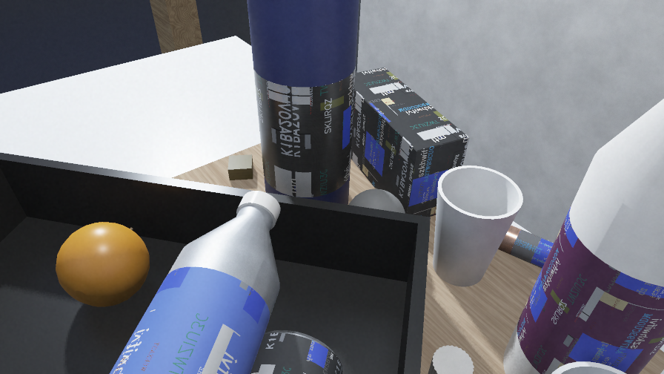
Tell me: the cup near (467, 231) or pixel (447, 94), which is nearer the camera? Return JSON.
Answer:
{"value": "cup near (467, 231)"}
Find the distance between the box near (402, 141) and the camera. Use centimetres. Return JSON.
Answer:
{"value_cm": 43}
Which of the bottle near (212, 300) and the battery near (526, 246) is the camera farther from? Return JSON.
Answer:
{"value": "battery"}
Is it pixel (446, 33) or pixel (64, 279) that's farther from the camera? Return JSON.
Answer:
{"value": "pixel (446, 33)"}
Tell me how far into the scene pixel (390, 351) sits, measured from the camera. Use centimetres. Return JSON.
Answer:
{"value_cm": 36}
